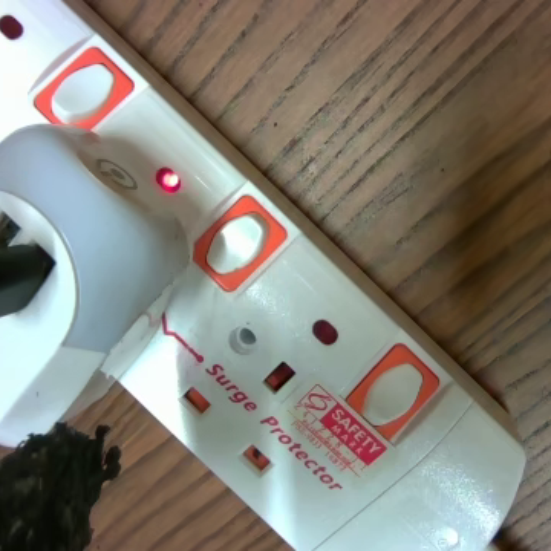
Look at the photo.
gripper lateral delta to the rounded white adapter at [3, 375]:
Left: 7 cm.
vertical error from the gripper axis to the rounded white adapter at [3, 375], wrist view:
Up: 1 cm.
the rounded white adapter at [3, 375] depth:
10 cm.
